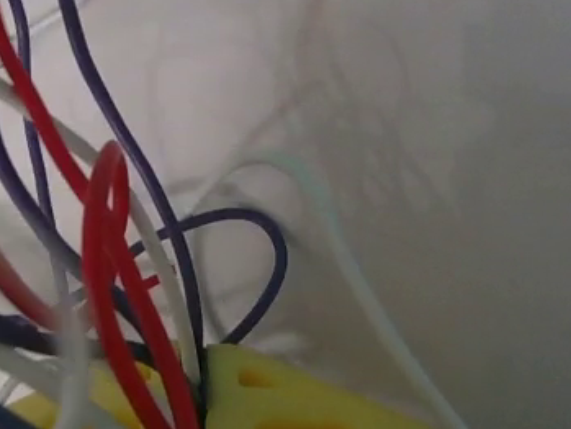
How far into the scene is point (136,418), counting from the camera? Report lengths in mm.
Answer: about 71 mm
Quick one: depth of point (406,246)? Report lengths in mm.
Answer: about 96 mm
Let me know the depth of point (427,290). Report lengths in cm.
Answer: about 10 cm
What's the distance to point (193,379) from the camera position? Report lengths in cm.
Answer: about 8 cm
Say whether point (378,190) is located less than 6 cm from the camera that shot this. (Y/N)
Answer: N
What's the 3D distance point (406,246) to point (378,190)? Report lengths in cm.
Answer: about 1 cm
